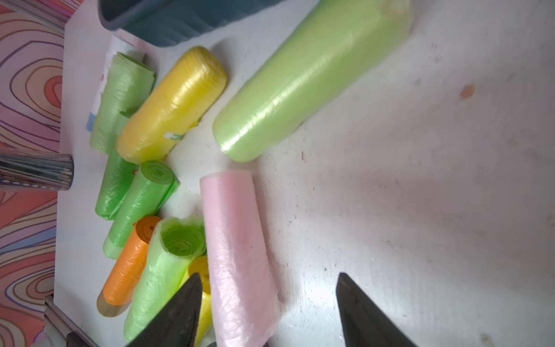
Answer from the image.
Should the camera pan left to bring the yellow roll @ (191,87) to the centre of the shot?
=> yes
If y grows downward from the top of the photo, does the light green roll @ (155,184) have a smaller y than the yellow roll @ (191,87)?
=> no
